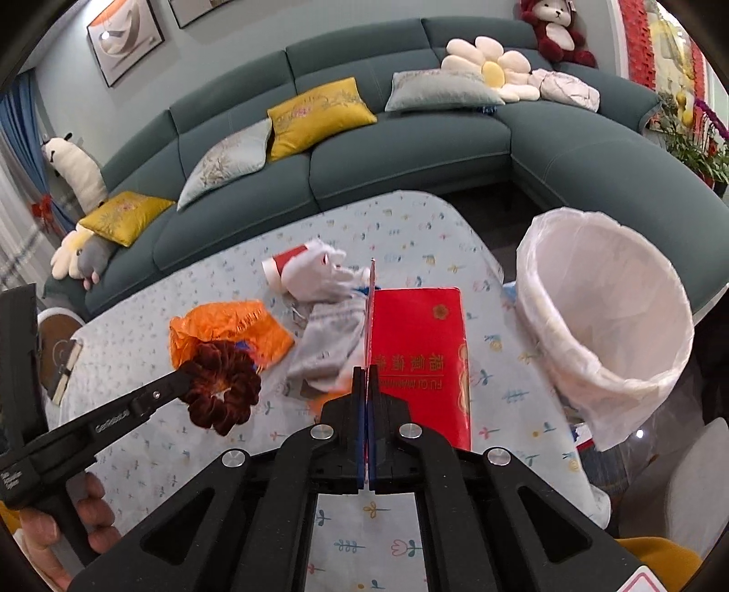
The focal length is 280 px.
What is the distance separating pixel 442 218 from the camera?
39.0cm

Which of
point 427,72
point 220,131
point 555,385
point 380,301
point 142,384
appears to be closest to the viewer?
point 380,301

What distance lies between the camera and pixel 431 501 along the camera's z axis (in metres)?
0.053

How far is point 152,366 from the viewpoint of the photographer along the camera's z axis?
1.186ft

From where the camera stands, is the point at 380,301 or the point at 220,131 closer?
the point at 380,301

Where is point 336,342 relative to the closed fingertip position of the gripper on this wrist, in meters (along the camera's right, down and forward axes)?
(-0.030, -0.001, 0.149)

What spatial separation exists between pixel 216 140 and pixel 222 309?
1.328 m

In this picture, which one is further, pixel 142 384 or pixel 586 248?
pixel 142 384

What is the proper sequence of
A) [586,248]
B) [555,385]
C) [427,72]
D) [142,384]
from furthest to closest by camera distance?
[427,72]
[142,384]
[586,248]
[555,385]

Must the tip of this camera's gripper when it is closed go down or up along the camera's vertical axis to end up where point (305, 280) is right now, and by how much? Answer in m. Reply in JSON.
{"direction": "up", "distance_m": 0.066}

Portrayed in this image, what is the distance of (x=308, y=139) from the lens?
0.897m

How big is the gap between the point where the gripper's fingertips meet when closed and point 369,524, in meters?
0.147

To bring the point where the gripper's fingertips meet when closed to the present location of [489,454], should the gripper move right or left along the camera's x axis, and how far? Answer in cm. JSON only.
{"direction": "right", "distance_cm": 3.4}

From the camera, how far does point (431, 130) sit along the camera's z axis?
76.7 centimetres

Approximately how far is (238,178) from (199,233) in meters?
0.250

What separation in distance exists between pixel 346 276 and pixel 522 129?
0.873 metres

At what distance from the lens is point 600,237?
0.284 m

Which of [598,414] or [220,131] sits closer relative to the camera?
[598,414]

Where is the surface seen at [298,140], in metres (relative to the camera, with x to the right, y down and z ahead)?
(-0.251, -0.616, 0.898)

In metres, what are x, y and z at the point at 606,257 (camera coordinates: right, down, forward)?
(0.351, -0.073, 0.298)

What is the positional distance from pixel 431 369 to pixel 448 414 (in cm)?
2.4

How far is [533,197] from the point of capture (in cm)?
78.8

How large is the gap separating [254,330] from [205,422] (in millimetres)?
117

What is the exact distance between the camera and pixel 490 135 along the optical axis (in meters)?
0.741

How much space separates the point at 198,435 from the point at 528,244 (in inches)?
16.99

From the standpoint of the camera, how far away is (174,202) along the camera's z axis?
1.199m

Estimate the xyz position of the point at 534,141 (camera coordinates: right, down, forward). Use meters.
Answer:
(0.513, -0.504, 0.642)
